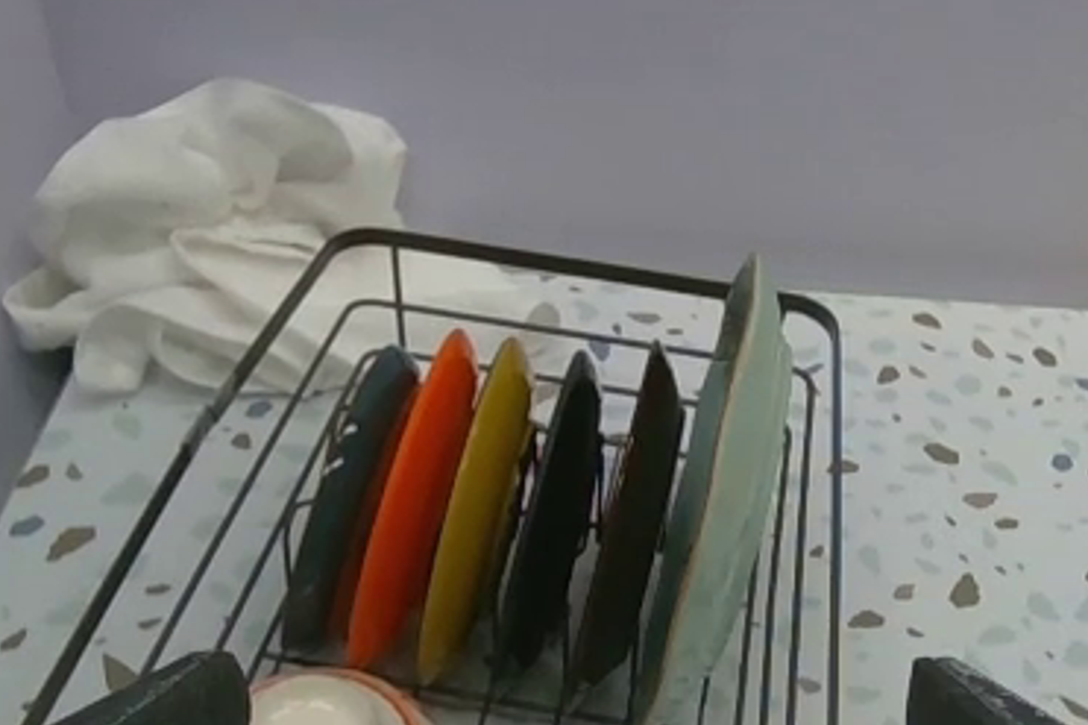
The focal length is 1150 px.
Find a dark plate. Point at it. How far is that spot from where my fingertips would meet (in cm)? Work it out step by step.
Where the fingertips would meet: pixel (574, 680), depth ~ 14.8 cm
Dark plate: pixel (634, 518), depth ~ 41.3 cm
Forward = object depth - fingertip depth = 41.3 - 14.8 = 26.5 cm
Right of the fingertips ~ 0.7 cm
Down from the fingertips ~ -1.5 cm
Total distance = sqrt(forward**2 + right**2 + down**2) = sqrt(26.5**2 + 0.7**2 + (-1.5)**2) = 26.6 cm
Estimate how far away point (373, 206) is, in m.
0.71
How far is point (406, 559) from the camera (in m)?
0.41
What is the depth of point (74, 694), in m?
0.49
